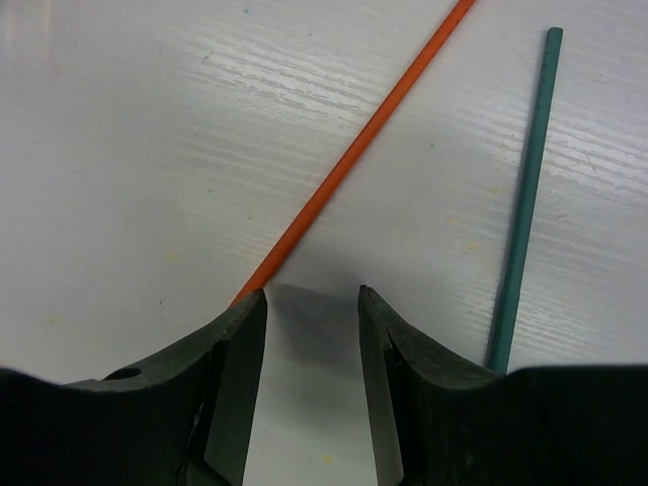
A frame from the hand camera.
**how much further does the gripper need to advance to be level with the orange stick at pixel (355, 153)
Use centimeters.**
3.5 cm ahead.

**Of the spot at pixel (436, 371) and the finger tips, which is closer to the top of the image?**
The finger tips are nearer the top of the image than the spot at pixel (436, 371).

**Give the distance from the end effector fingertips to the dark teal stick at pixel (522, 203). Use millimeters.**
Roughly 81 mm.

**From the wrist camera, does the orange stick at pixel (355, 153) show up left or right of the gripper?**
Right!

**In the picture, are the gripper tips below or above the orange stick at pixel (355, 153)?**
In the picture, the gripper tips are below the orange stick at pixel (355, 153).

